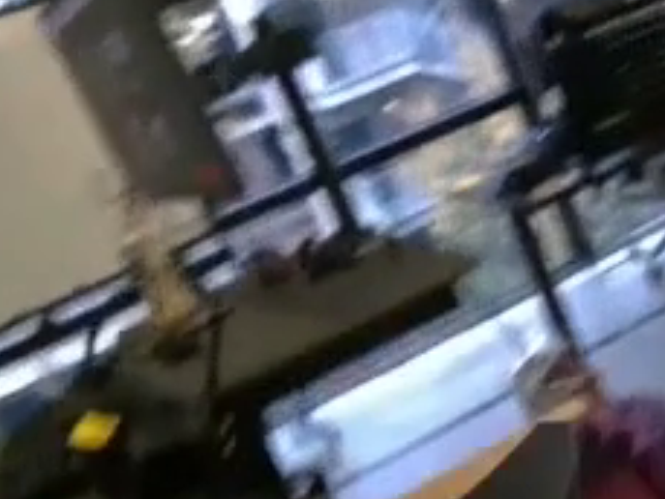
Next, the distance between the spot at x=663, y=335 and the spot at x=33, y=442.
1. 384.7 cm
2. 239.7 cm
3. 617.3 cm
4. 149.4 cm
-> 2. 239.7 cm
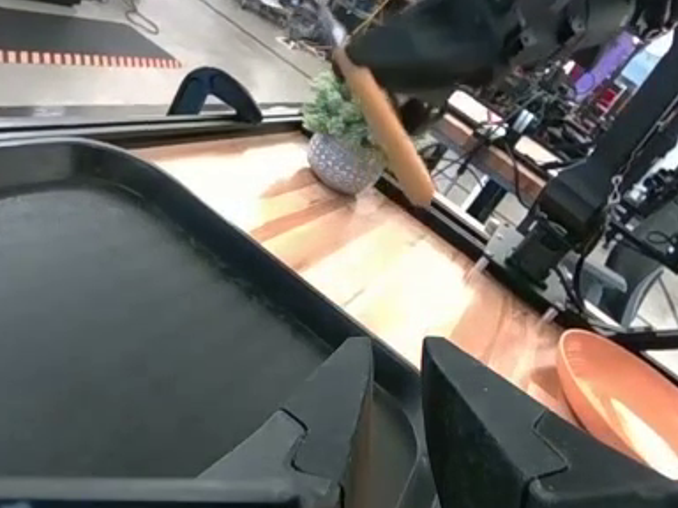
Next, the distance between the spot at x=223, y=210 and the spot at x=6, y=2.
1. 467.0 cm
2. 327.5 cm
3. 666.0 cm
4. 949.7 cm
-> 2. 327.5 cm
